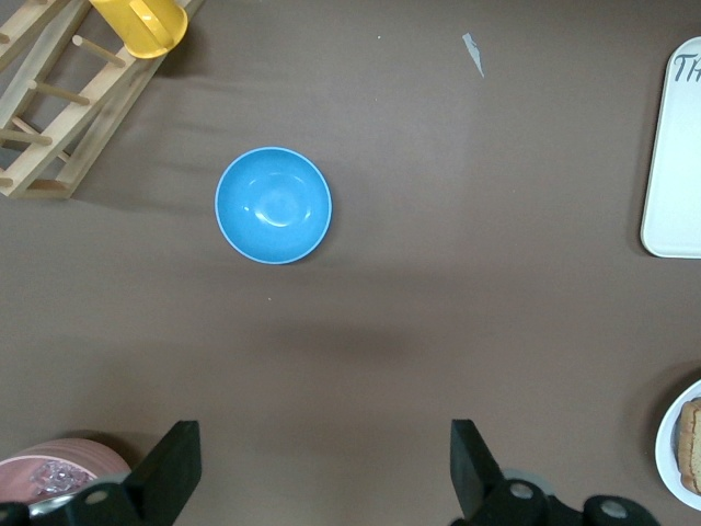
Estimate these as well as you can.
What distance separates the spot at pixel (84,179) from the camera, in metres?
0.532 m
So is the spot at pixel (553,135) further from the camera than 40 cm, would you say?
Yes
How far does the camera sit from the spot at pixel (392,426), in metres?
0.595 m
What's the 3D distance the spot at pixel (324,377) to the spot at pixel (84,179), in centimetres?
40.2 cm
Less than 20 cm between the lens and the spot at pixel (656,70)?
No
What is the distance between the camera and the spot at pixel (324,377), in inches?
22.9 in
